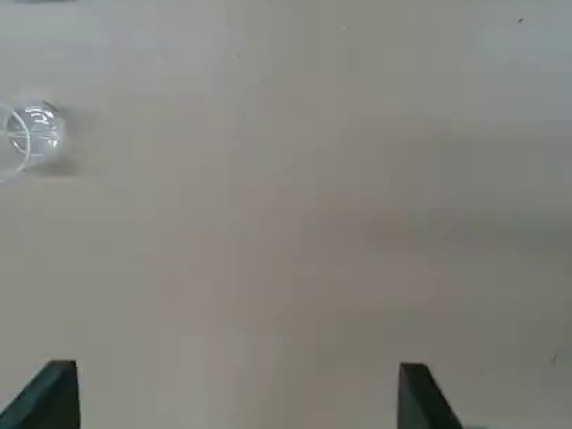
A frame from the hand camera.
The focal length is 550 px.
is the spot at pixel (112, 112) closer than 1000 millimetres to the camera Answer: Yep
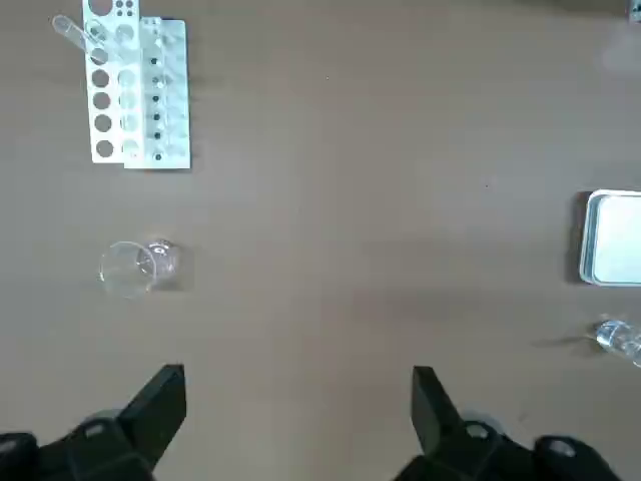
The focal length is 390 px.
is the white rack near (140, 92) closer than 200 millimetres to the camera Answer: Nope
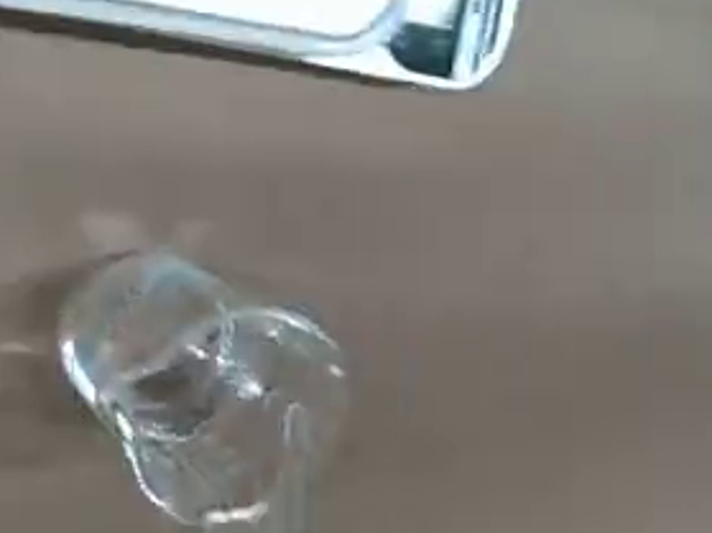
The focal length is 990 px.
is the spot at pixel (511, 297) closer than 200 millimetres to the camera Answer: Nope
